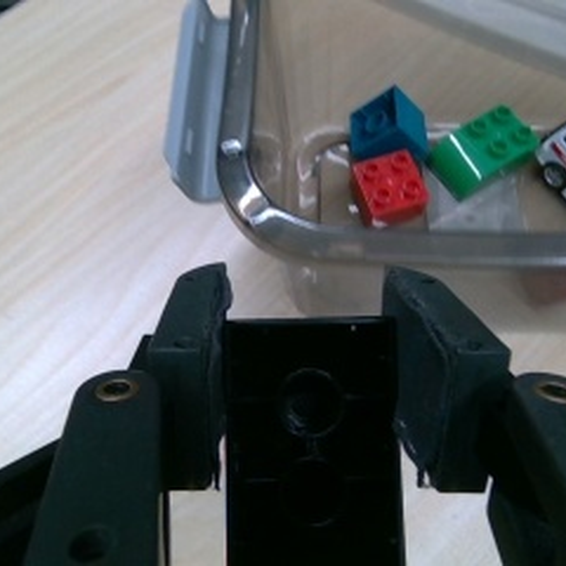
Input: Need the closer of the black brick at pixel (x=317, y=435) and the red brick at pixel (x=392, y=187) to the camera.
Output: black brick
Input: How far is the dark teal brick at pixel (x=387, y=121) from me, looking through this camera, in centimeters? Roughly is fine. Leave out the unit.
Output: 28
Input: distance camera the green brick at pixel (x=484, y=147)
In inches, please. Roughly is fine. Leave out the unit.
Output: 11
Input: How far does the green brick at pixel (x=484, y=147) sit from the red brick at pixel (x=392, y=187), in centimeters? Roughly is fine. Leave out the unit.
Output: 6
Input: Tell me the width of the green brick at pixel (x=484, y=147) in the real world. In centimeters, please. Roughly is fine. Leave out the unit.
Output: 3
